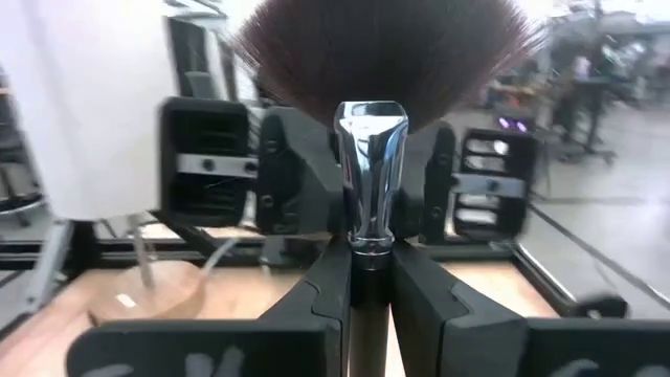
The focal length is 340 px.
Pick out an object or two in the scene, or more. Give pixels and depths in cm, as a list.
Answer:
- ferrule [369, 224]: 9.2 cm

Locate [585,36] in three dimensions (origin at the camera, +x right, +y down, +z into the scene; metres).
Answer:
(2.836, -1.747, 3.819)

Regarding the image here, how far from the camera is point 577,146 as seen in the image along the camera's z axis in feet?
13.638

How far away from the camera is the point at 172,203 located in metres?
0.173

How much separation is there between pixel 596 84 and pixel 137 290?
4.985 meters

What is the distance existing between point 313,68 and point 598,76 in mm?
5073

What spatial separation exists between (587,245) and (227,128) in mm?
2810

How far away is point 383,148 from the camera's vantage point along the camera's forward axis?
3.50 inches

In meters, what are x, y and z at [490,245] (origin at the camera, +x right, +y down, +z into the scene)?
(0.274, 0.099, 0.601)

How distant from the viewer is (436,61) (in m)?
0.101

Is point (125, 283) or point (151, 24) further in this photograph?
point (125, 283)

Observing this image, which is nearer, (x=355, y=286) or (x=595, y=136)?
(x=355, y=286)

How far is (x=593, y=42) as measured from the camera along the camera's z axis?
382.7cm

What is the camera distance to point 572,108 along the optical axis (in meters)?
4.018

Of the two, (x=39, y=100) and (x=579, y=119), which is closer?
(x=39, y=100)

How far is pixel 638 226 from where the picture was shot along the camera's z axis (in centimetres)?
254.9

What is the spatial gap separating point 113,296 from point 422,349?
0.523 meters

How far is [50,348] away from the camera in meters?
0.423
